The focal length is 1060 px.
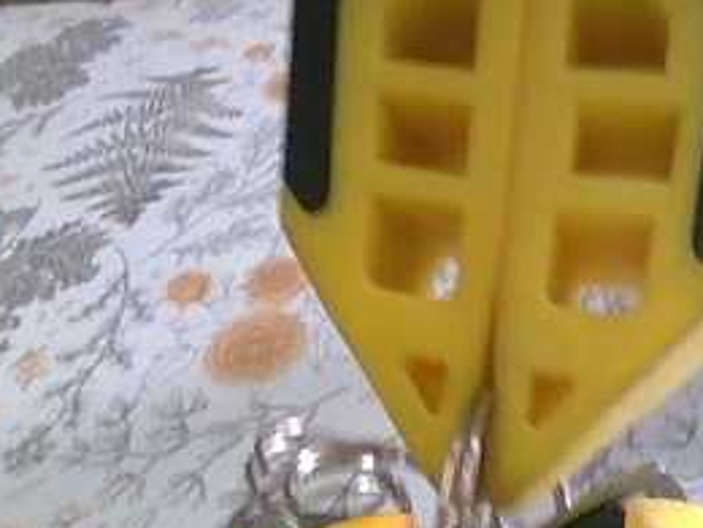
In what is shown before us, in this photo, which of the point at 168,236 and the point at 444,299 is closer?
the point at 444,299

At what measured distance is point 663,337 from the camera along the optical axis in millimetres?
104

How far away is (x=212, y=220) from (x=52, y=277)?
7.2 centimetres

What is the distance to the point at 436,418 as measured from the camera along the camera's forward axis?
0.370 ft

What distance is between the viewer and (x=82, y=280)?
18.81 inches

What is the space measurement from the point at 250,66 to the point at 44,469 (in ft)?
0.978

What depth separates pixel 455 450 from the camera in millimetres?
112

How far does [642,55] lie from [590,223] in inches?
0.75

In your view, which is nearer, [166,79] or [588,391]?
[588,391]

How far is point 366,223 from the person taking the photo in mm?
114

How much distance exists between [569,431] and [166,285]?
36.8cm

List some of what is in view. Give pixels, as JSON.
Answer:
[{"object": "ring", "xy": [466, 477]}]

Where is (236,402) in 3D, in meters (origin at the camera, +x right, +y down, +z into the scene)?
(-0.040, 0.049, 0.396)

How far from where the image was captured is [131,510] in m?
0.365

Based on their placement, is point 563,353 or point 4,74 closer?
point 563,353

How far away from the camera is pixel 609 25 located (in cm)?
10.7

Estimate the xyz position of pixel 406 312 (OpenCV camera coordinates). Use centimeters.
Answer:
(0.6, 0.5, 11.3)

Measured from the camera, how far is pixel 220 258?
469 mm
